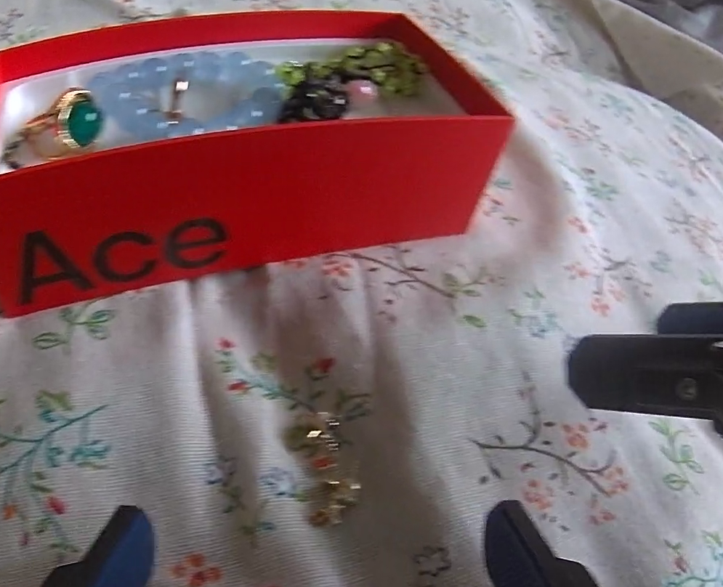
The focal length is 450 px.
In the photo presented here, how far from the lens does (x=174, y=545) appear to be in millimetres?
117

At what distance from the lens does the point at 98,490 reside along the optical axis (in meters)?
0.121

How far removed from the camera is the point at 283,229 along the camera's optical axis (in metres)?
0.172

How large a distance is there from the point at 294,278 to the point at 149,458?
0.256 feet

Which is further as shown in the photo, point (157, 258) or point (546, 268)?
point (546, 268)

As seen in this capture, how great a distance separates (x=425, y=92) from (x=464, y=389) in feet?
0.390

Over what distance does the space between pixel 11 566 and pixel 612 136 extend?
0.391m

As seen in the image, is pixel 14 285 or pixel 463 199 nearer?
pixel 14 285

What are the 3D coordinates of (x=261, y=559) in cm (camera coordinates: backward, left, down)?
(-12.0, 2.4, 6.6)

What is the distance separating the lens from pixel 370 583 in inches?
4.74

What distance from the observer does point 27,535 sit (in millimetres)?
106

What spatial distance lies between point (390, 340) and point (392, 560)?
68 millimetres

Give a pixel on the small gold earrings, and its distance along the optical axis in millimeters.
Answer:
(326, 461), 143 millimeters

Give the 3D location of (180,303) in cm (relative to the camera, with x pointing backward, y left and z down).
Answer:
(-16.9, 5.9, 0.2)

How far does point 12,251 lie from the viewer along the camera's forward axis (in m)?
0.130

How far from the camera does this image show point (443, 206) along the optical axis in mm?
196

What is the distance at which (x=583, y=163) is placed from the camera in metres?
0.292

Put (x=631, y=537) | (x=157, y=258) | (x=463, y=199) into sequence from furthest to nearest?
(x=463, y=199), (x=157, y=258), (x=631, y=537)
